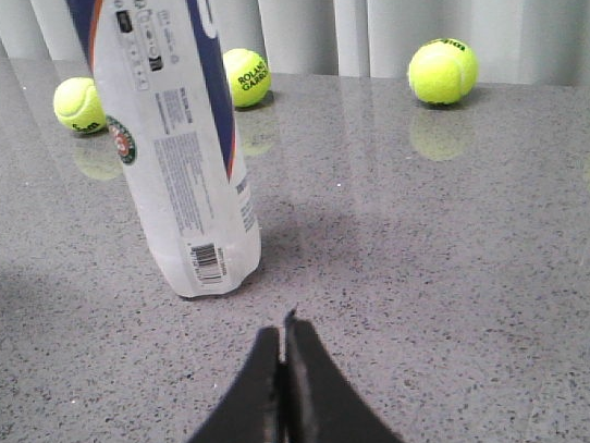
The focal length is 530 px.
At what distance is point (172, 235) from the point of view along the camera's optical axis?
12.45 inches

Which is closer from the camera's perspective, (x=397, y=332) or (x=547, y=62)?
(x=397, y=332)

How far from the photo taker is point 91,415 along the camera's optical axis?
28.4 centimetres

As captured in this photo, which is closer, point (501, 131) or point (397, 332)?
point (397, 332)

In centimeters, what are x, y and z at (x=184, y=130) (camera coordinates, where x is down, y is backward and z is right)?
(-4.8, -28.2, -5.9)

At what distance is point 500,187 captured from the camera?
42.2cm

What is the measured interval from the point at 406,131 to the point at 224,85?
0.286 meters

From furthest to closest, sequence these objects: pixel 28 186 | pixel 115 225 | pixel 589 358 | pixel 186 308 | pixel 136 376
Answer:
pixel 28 186 > pixel 115 225 > pixel 186 308 > pixel 136 376 > pixel 589 358

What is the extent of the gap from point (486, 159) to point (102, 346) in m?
0.338

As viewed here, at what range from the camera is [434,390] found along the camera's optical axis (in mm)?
270

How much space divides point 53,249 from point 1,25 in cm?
77.7

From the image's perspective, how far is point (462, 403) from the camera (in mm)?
262

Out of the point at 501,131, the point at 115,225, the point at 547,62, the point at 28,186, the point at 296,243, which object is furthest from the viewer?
the point at 547,62

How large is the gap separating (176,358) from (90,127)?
414mm

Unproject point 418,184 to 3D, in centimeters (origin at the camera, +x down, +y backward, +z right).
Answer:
(-3.0, -44.3, 10.1)

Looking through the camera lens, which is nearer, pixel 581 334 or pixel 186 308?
pixel 581 334

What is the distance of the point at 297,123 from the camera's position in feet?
1.940

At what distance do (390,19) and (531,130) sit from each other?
222mm

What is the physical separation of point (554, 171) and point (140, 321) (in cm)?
33.2

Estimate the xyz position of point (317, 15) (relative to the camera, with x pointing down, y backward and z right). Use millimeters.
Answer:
(-265, -692, 28)

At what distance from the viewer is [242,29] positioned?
0.753m

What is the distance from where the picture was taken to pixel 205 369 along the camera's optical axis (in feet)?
0.985

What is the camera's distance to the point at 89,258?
413 mm
